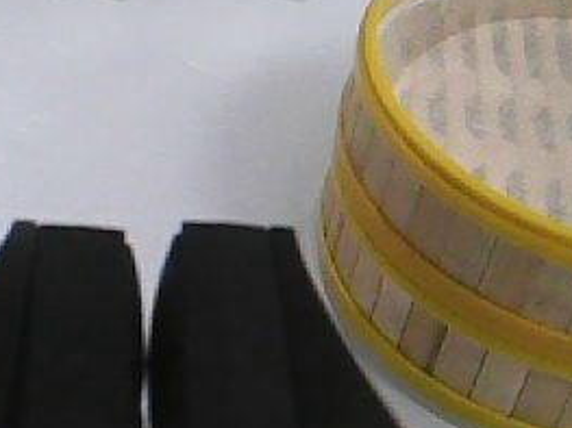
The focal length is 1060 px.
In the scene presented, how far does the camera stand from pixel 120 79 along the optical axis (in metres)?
0.630

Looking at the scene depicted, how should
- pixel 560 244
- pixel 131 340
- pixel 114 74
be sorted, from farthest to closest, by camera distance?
pixel 114 74 → pixel 560 244 → pixel 131 340

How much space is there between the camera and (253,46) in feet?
2.180

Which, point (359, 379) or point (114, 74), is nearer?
point (359, 379)

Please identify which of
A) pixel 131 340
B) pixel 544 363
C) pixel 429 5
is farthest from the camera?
pixel 429 5

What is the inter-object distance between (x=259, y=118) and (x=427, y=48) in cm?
13.4

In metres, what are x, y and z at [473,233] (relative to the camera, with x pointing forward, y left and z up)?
(0.436, -0.072, -0.007)

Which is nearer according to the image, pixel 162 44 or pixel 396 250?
pixel 396 250

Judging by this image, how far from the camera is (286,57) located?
2.172 feet

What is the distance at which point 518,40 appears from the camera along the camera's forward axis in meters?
0.536

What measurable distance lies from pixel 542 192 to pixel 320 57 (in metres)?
0.228

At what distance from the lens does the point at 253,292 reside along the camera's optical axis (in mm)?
104

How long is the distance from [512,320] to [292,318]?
36.1 centimetres

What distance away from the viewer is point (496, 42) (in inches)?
20.94

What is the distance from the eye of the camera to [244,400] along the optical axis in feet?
0.291

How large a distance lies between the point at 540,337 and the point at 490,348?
0.024 metres

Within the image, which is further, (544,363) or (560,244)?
(544,363)

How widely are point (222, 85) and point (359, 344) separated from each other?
19.0 cm

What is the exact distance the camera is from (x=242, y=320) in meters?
0.099

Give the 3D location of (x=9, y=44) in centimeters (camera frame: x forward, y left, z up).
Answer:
(63.8, 17.0, 10.3)

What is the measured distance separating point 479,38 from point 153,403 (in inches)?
18.04

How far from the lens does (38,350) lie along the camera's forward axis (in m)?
0.090

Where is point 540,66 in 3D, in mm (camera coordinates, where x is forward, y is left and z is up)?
(525, -121, 71)
